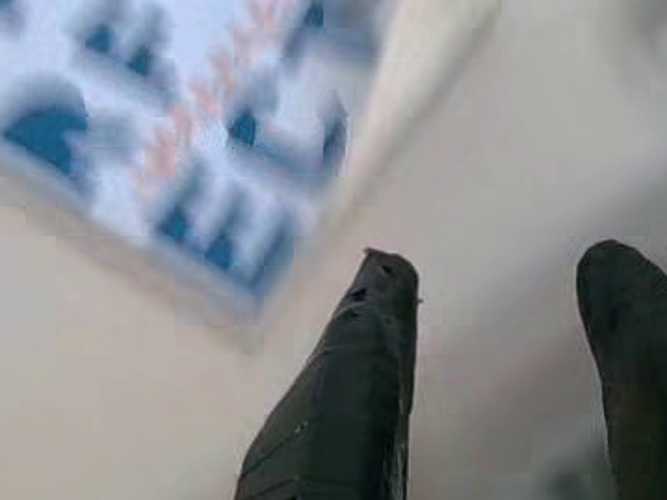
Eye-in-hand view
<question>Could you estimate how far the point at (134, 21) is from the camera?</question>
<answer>about 238 millimeters</answer>
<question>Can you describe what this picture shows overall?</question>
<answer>Two dark gripper fingers reach up from the bottom of the view over a plain, pale beige surface. At the upper left is a blurry, light-coloured flat item with blue shapes and a diagonal row of pinkish-orange marks.</answer>
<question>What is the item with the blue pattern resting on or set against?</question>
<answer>It is against a plain, pale beige surface.</answer>
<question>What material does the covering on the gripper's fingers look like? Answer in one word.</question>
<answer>Tape</answer>
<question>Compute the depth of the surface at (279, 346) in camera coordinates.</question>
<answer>about 210 millimeters</answer>
